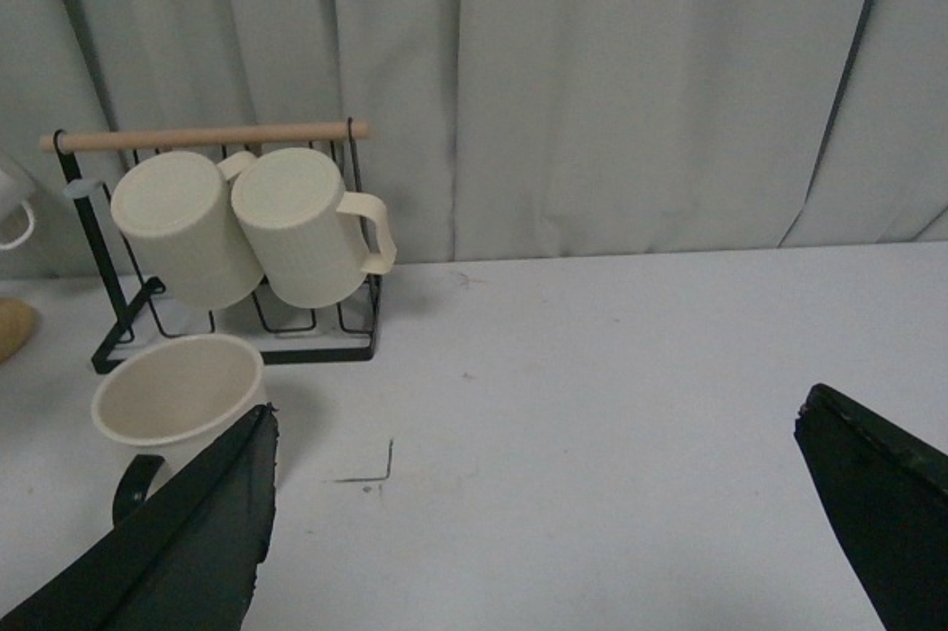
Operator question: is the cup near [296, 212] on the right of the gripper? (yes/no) no
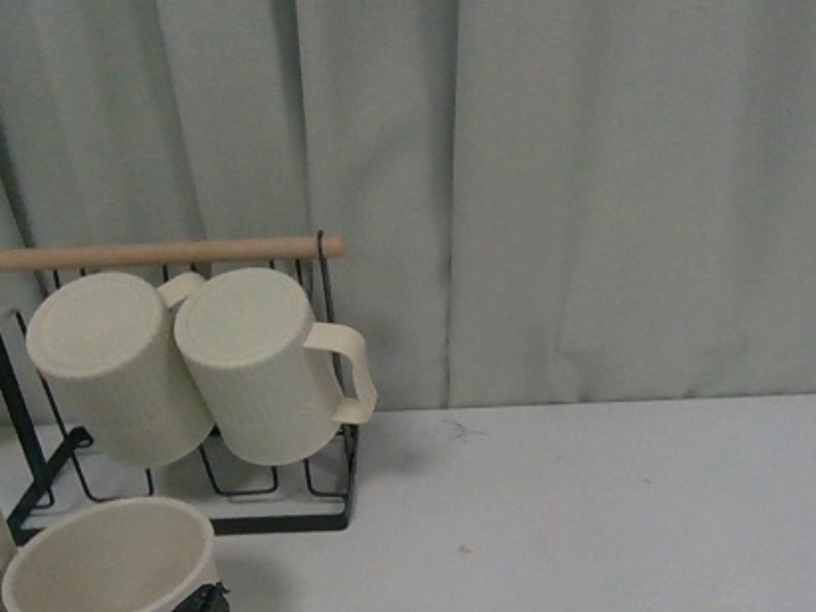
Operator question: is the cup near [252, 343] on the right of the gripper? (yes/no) no
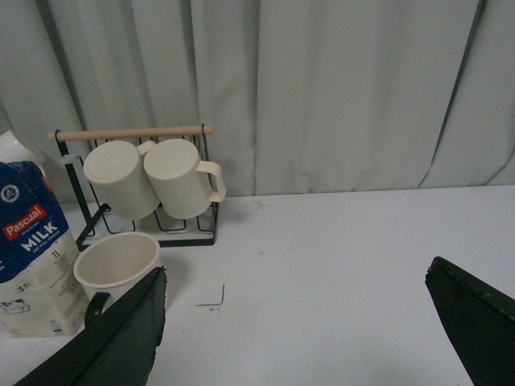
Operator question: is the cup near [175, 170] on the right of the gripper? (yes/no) no
